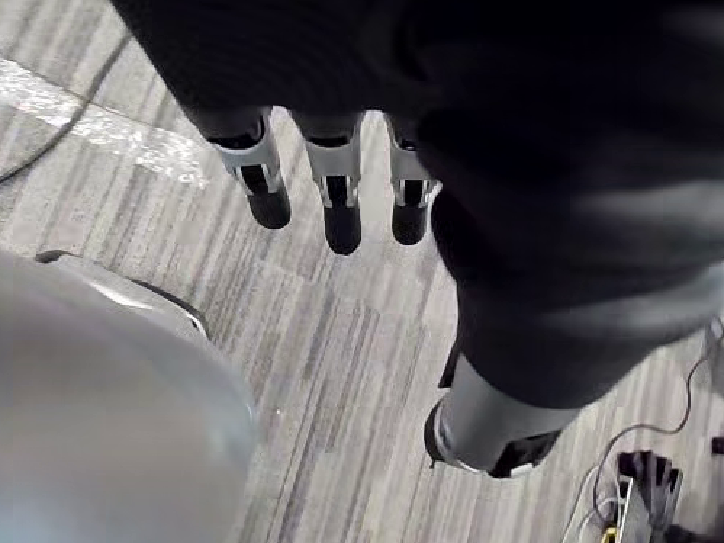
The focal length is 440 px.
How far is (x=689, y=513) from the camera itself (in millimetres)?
978

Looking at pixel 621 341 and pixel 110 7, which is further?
pixel 110 7

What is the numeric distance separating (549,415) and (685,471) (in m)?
1.19

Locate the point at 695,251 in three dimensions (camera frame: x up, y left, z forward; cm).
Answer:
(0.3, -5.6, 7.1)

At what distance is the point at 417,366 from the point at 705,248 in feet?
2.06

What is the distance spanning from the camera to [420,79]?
7.2cm

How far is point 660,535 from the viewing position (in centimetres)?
91.2

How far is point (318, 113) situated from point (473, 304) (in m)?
0.05

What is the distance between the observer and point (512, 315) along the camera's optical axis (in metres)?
0.09

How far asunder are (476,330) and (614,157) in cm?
5.5

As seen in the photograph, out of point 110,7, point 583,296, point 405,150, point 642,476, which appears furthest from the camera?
point 642,476

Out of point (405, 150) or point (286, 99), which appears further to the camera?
point (405, 150)

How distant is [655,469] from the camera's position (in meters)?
0.91

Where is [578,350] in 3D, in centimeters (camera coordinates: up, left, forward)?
(-1.8, -4.8, 9.3)

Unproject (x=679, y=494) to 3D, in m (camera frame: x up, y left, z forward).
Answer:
(-0.527, -0.752, 0.958)

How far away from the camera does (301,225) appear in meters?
0.59

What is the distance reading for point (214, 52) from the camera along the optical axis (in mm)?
88

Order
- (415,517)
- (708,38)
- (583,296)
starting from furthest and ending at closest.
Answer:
(415,517), (583,296), (708,38)

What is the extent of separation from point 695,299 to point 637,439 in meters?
1.05

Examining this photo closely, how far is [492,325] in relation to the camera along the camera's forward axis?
99mm

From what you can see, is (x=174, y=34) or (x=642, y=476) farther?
(x=642, y=476)

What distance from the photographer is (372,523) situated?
2.118 ft

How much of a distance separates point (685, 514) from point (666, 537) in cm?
9.8
